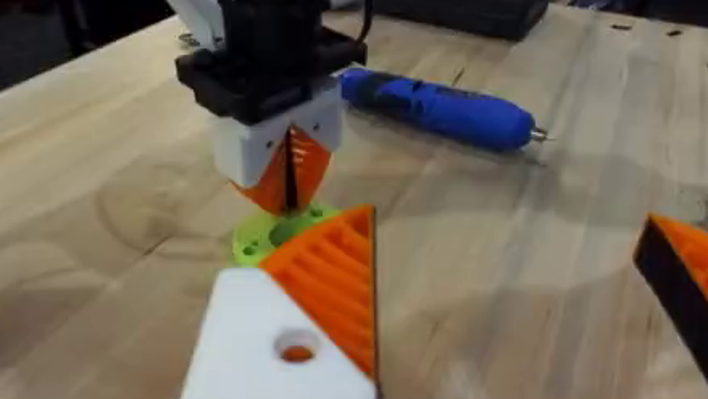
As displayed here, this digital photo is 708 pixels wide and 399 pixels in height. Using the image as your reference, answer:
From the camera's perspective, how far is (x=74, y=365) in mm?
348

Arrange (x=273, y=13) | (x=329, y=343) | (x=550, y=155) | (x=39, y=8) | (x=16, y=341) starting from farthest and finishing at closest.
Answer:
(x=39, y=8), (x=550, y=155), (x=16, y=341), (x=273, y=13), (x=329, y=343)

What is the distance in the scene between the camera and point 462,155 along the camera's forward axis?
54.4 cm

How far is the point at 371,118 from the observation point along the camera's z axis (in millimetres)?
600

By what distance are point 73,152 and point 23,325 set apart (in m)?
0.211

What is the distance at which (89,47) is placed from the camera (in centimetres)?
279.8

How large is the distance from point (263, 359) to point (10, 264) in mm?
365

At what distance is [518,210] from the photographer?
0.475 m

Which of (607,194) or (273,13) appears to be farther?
(607,194)

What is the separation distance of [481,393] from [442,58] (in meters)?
0.489

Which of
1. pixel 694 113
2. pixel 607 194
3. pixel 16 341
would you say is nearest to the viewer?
pixel 16 341

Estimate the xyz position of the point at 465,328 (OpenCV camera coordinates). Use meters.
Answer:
(0.071, 0.083, 0.374)

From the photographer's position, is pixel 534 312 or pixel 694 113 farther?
pixel 694 113

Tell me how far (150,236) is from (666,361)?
0.363m

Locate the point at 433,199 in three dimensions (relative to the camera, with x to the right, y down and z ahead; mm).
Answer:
(66, 0, 486)

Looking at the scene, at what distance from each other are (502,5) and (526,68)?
0.104m

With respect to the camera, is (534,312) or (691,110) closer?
(534,312)

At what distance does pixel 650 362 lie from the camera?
35.3cm

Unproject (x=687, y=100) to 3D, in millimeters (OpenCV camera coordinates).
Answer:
(372, -110, 645)

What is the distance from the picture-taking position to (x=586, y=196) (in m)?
0.494

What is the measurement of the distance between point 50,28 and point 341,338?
372.7cm

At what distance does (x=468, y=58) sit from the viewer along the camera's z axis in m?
0.731

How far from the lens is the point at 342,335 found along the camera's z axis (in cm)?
14.3
